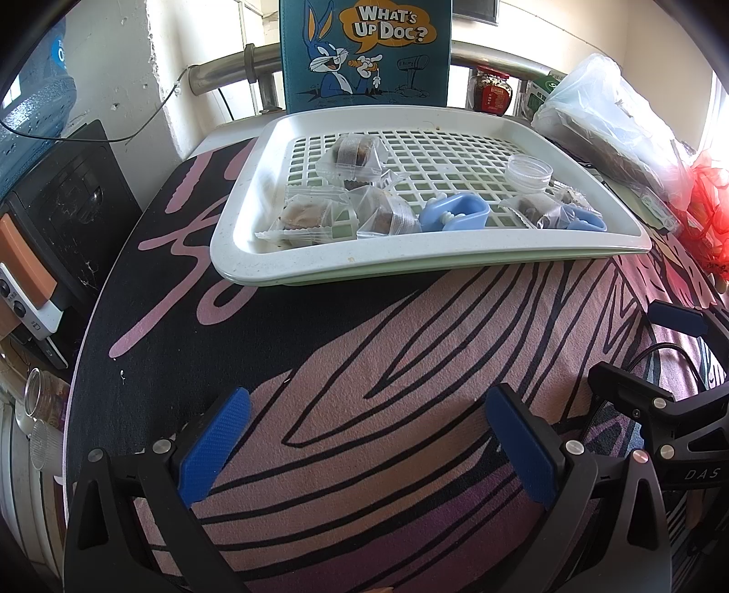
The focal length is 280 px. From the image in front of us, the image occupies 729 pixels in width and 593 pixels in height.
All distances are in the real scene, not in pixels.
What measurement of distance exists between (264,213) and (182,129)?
34.4cm

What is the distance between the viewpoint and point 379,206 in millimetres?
132

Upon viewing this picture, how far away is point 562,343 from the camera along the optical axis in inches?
4.94

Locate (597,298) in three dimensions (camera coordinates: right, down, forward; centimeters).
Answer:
(15.8, -0.5, 14.3)

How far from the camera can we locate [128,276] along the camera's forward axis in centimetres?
15.6

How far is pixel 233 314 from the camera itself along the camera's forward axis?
0.138m

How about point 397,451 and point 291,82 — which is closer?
point 397,451

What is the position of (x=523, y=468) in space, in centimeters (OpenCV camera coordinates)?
(5.0, 5.1, 6.8)

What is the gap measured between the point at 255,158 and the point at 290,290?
0.115 meters

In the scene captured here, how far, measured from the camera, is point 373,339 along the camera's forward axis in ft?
0.427

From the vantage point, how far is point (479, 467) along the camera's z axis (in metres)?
0.093

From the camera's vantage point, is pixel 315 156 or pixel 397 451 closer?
pixel 397 451

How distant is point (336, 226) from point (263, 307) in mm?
57

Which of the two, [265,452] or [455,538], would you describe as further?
[265,452]

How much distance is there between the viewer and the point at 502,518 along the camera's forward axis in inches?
3.08

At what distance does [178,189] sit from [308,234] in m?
0.217

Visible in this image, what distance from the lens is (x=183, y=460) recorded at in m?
0.058

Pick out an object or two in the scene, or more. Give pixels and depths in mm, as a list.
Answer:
- white tray (365, 262): 109 mm
- patterned cloth (410, 347): 128 mm
